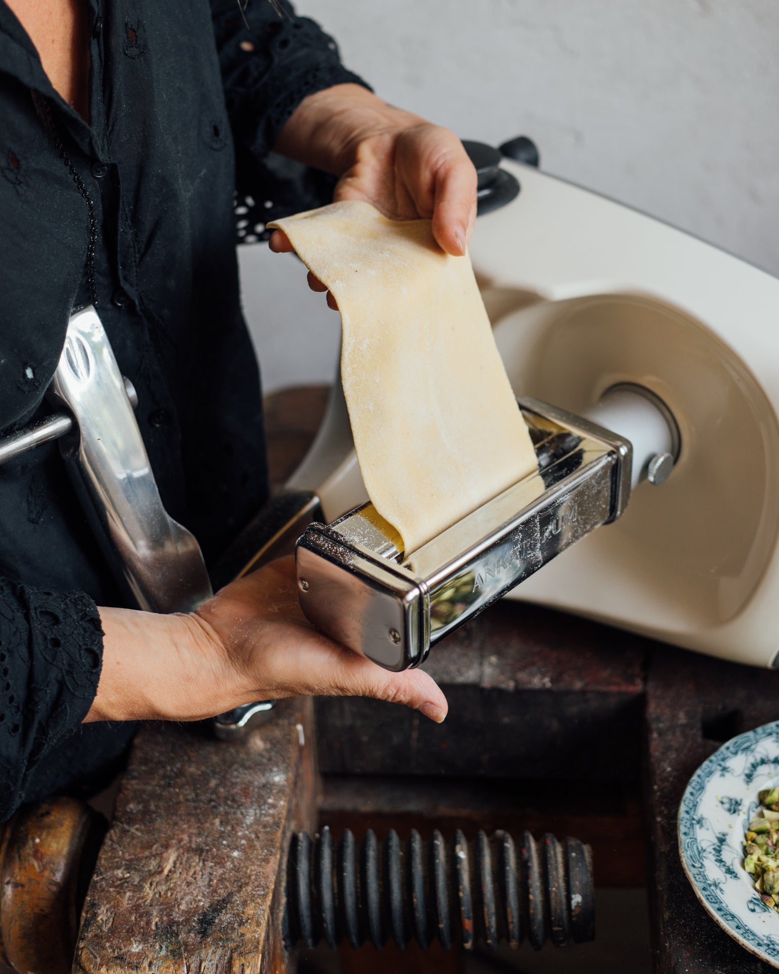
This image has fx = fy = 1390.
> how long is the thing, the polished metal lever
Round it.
8 in
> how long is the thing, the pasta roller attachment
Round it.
9 in
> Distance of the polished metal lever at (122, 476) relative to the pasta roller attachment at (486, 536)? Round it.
9 in
